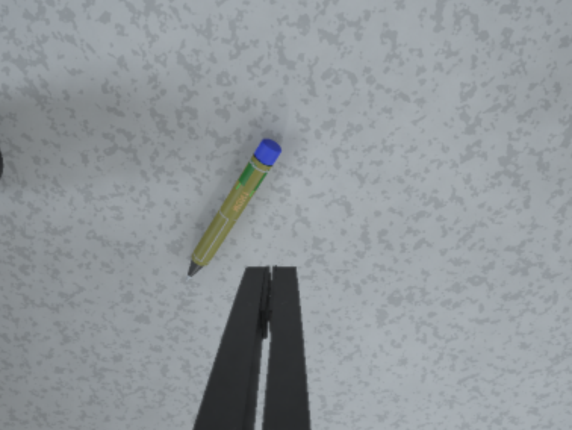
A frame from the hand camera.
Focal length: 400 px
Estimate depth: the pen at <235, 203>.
186 millimetres
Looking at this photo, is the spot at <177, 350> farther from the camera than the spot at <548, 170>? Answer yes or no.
yes
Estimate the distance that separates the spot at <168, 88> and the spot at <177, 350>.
158 millimetres
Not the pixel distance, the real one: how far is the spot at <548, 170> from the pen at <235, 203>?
148 millimetres
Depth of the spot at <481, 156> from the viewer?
179 millimetres
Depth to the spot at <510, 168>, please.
182 millimetres
